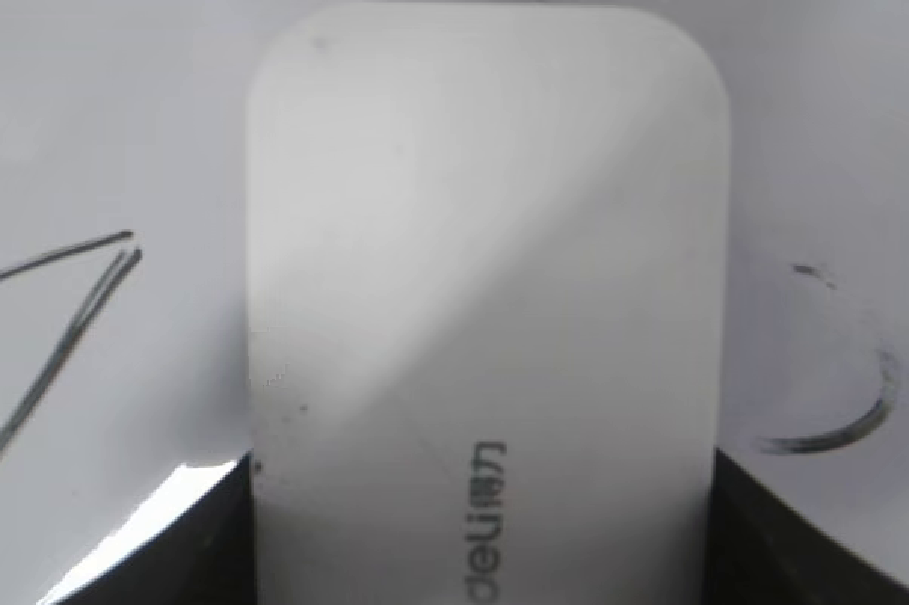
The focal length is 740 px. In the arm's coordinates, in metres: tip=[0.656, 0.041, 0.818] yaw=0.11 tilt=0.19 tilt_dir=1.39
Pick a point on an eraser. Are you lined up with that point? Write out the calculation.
Eraser: pixel (480, 300)
Where the gripper would land: (479, 489)
Error right in the image: about -0.001 m
Error up in the image: about 0.035 m
Image right, in the arm's axes = (cos(yaw), sin(yaw)) = (cos(0.11), sin(0.11)) = (0.994, 0.110)
Image up, in the arm's axes = (-sin(yaw), cos(yaw)) = (-0.110, 0.994)
Move = error right * image right + error up * image up = -0.001 * (0.994, 0.110) + 0.035 * (-0.110, 0.994) = (-0.005, 0.035) m
Goal = tip + move = (0.656, 0.041) + (-0.005, 0.035) = (0.651, 0.076) m
Length of the move = sqrt((-0.005)^2 + 0.035^2) = 0.035 m
Lined up (within 0.02 m)? 0.035 >= 0.02, so no
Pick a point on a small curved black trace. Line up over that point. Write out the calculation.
Small curved black trace: pixel (844, 436)
Where the gripper would land: (479, 489)
Error right in the image: about 0.071 m
Error up in the image: about 0.000 m
Image right, in the arm's axes = (cos(yaw), sin(yaw)) = (cos(0.11), sin(0.11)) = (0.994, 0.110)
Image up, in the arm's axes = (-sin(yaw), cos(yaw)) = (-0.110, 0.994)
Move = error right * image right + error up * image up = 0.071 * (0.994, 0.110) + 0.000 * (-0.110, 0.994) = (0.071, 0.008) m
Goal = tip + move = (0.656, 0.041) + (0.071, 0.008) = (0.727, 0.049) m
Length of the move = sqrt(0.071^2 + 0.008^2) = 0.071 m
Lined up before moving (within 0.02 m)? 0.071 >= 0.02, so no
